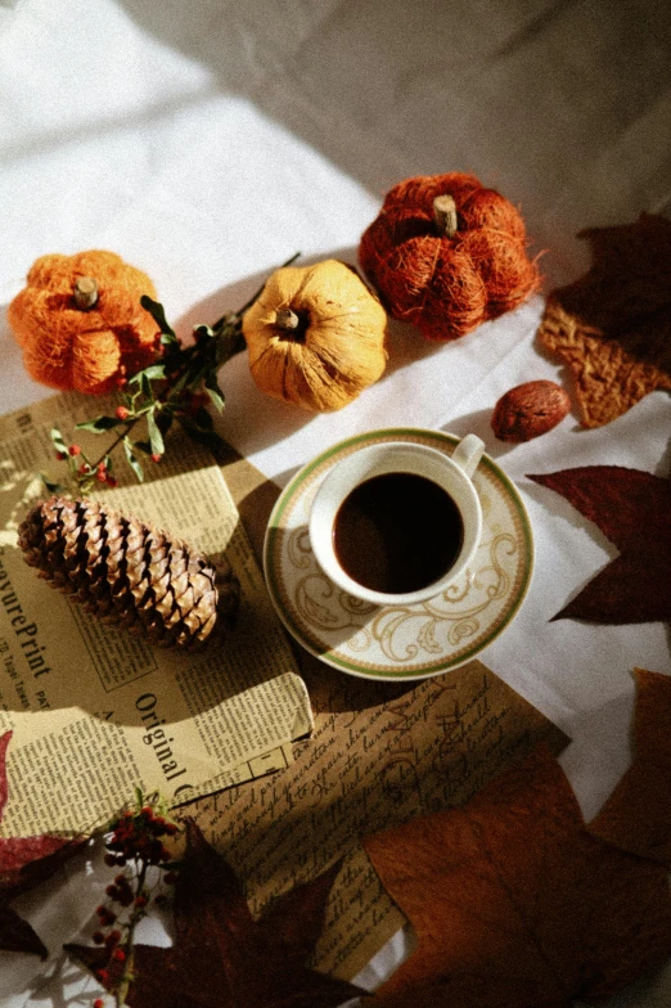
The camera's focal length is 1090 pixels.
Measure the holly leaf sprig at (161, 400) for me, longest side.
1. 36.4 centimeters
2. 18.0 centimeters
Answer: 2
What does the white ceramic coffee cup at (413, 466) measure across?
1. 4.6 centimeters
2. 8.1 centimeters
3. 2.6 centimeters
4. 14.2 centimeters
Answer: 2
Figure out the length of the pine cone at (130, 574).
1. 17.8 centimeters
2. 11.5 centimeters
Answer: 2
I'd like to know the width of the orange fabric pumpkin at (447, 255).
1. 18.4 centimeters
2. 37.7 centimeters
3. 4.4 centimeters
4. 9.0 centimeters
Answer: 4
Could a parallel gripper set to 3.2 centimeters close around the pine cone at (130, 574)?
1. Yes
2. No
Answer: 2
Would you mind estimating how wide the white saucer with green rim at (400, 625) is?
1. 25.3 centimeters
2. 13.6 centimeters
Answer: 2
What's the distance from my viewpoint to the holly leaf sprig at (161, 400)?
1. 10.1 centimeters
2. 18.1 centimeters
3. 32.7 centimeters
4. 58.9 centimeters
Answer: 4
